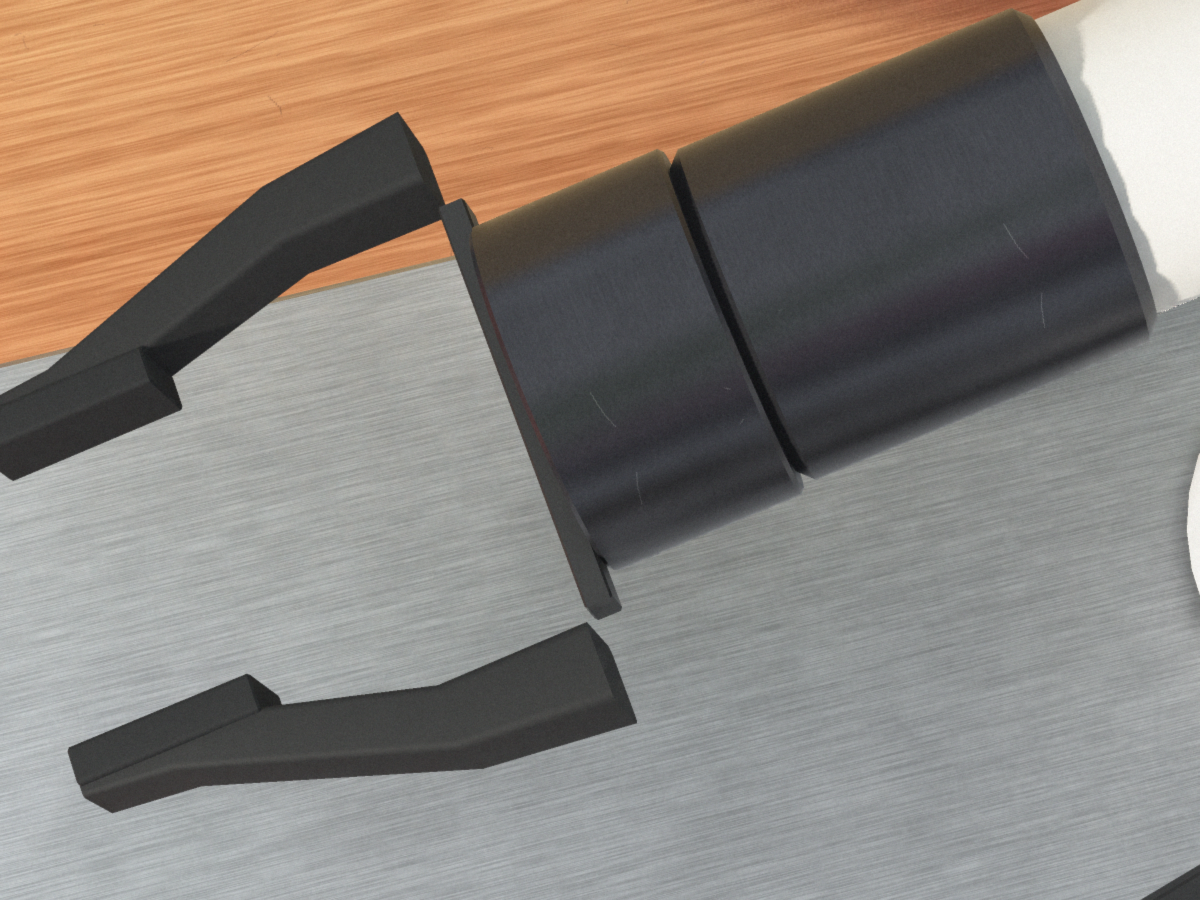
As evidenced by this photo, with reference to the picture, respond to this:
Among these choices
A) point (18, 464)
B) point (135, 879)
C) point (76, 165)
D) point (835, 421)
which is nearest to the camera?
point (835, 421)

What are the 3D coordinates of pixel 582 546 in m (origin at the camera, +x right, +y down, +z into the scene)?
(-0.004, 0.019, 0.695)

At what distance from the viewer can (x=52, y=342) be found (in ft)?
4.41

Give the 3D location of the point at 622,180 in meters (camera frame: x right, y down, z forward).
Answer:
(0.004, -0.054, 0.691)

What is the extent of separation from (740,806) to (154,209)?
526 millimetres

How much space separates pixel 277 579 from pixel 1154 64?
0.847 feet

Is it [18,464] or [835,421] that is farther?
[18,464]

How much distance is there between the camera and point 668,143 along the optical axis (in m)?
1.32

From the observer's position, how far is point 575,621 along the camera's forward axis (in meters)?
0.82

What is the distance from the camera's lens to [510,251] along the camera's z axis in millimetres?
686

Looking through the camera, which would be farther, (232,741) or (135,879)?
(135,879)

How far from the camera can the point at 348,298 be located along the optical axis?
0.84m

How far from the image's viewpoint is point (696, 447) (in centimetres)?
67.8

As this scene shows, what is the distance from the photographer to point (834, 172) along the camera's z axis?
0.67 m

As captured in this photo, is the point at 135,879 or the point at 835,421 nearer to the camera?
the point at 835,421

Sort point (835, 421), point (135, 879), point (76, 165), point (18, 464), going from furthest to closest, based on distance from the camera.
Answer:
point (76, 165) → point (135, 879) → point (18, 464) → point (835, 421)

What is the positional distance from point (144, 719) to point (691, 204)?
0.495 ft

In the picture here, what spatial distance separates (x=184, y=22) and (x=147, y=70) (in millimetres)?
31

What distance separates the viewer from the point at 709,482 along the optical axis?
0.68 m

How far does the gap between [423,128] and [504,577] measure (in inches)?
18.14

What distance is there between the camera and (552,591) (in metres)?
0.82

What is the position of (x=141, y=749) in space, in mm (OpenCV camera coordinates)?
(-92, 60, 697)

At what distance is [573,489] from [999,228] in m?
0.10
